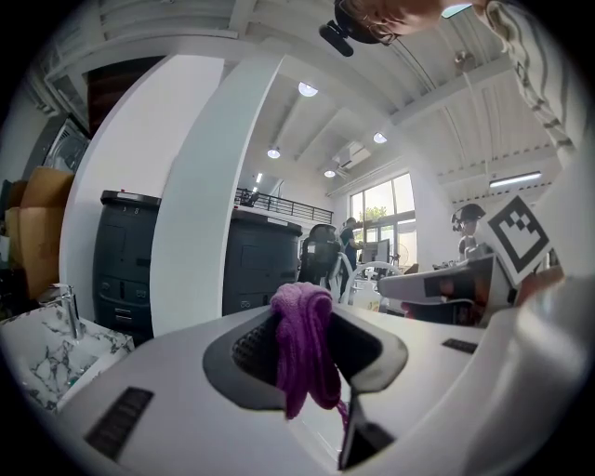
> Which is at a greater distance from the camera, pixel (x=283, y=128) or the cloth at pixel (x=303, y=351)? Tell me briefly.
Pixel (x=283, y=128) is further away.
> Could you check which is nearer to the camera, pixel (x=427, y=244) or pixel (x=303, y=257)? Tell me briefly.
Pixel (x=303, y=257).
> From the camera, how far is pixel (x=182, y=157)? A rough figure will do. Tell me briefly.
I'd estimate 0.3 m.
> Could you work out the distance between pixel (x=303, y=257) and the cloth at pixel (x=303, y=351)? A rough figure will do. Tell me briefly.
I'd say 1.2 m.
